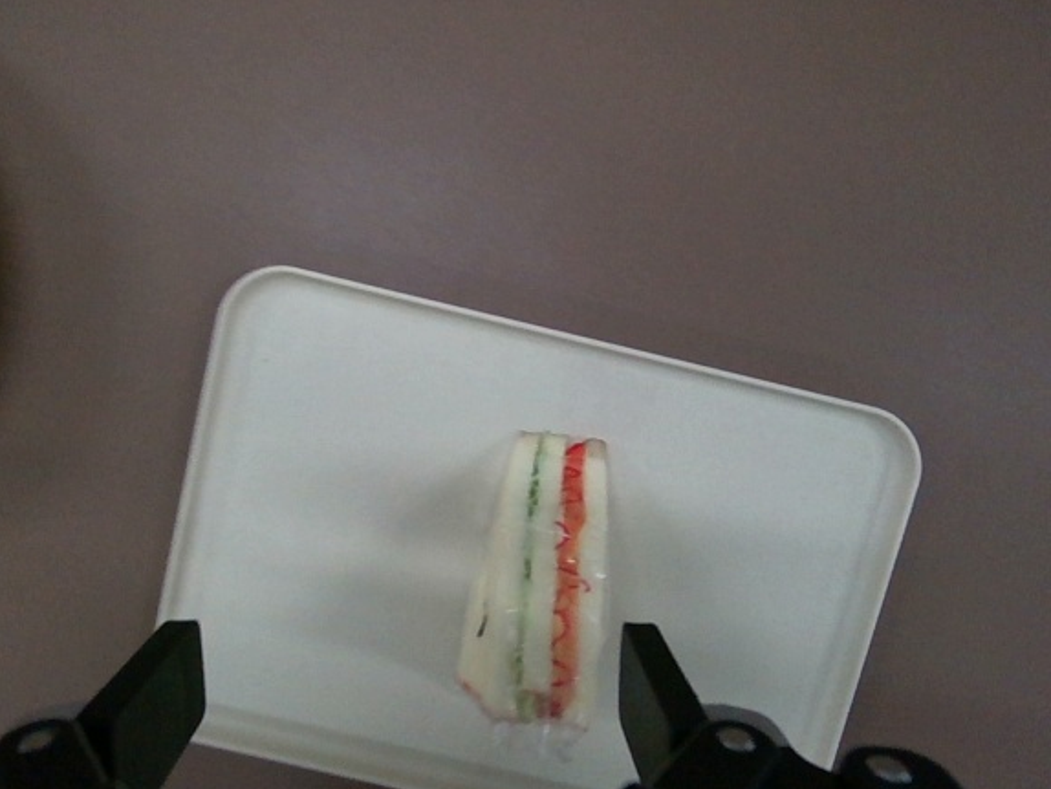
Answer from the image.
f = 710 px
<question>Determine the physical width of the sandwich at (541, 597). [cm] A rough figure will do. Don't use digits.</question>
<answer>seven centimetres</answer>
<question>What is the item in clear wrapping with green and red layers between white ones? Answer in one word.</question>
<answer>Sandwich</answer>
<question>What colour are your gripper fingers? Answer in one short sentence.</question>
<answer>My gripper fingers are black.</answer>
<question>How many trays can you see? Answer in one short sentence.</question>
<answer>I can see one tray.</answer>
